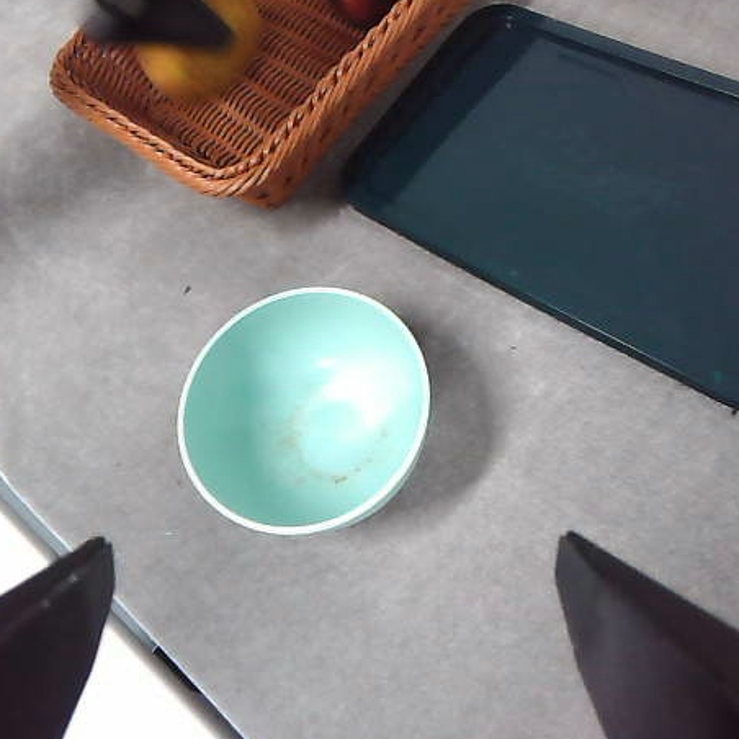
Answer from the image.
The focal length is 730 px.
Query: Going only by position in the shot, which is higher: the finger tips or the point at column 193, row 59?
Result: the point at column 193, row 59
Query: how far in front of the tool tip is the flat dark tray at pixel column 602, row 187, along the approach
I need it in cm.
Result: roughly 30.2 cm
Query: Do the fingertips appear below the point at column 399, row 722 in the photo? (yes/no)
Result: no
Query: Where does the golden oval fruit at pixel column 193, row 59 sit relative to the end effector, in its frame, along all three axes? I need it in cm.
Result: 8.3 cm left, 9.2 cm up, 37.3 cm forward
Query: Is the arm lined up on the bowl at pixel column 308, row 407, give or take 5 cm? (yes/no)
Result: no
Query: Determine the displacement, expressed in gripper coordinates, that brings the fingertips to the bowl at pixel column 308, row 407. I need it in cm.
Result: 1.5 cm left, 8.3 cm down, 25.7 cm forward
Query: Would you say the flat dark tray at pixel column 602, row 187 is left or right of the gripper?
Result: right
